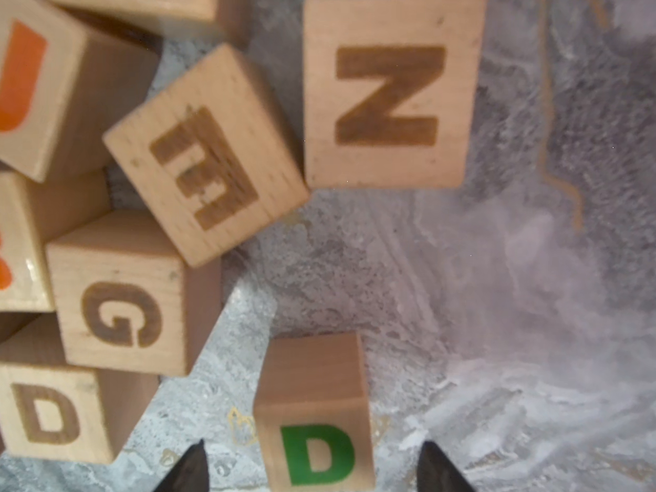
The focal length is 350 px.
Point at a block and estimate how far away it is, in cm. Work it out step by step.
Location: (393, 46)
Edges: (305, 89), (475, 88)
Size in the image = √((475 - 305)² + (89 - 88)²) = 170 px
Real size ≈ 3.0 cm
Depth = focal length × real size / size in the image = 350 × 3.0 / 170 = 6.2 cm
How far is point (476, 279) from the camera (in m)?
0.105
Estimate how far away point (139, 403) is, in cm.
10.8
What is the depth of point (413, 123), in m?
0.065
